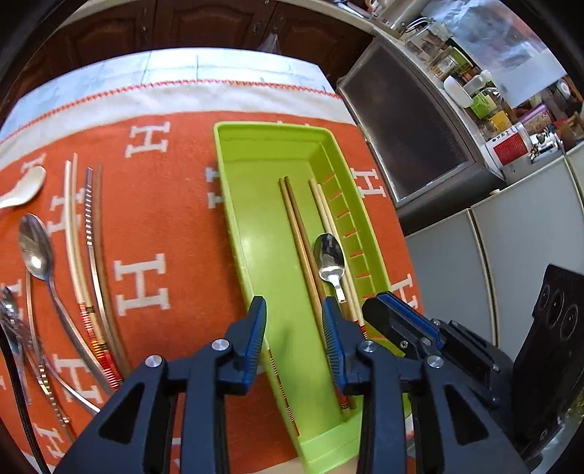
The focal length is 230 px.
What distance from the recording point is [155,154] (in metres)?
0.18

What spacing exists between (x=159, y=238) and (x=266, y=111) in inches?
7.90

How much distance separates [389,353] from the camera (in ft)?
0.24

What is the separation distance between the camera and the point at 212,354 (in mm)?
71

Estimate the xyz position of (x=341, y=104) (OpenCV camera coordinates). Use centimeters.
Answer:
(8.4, -24.0, 31.6)

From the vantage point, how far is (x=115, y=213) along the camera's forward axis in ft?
0.49

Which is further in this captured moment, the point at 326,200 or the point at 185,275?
the point at 326,200

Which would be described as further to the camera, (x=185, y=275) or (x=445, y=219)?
(x=445, y=219)

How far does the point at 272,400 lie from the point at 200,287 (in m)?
0.11

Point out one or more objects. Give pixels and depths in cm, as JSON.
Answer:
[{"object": "orange woven cloth", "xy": [175, 233], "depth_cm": 16.9}]

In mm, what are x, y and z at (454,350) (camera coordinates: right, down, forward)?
(109, 69, 108)

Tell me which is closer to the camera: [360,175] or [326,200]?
[326,200]

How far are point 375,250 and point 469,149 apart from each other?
475 mm

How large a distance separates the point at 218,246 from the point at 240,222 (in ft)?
0.09

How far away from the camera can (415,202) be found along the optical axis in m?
0.57

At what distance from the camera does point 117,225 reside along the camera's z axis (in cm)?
14.9

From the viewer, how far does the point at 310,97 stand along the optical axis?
0.29m

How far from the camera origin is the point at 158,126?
18.6cm
